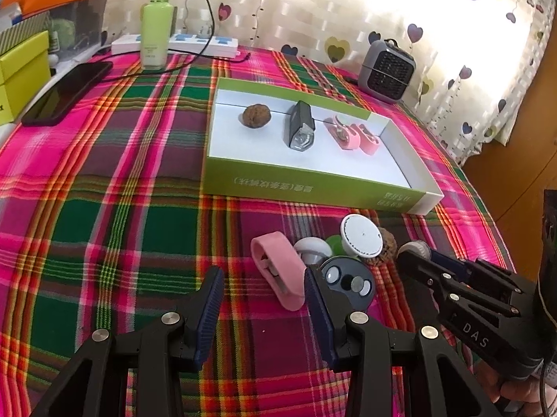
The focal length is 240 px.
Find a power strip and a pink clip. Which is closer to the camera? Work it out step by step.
Power strip: at (185, 46), depth ≈ 35.5 cm
Pink clip: at (278, 269), depth ≈ 13.2 cm
Comparison: 13.2 < 35.5
Answer: pink clip
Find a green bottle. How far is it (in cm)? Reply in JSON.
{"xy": [156, 23], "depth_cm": 24.7}
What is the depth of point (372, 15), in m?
0.436
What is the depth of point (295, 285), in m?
0.128
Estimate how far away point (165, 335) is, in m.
0.067
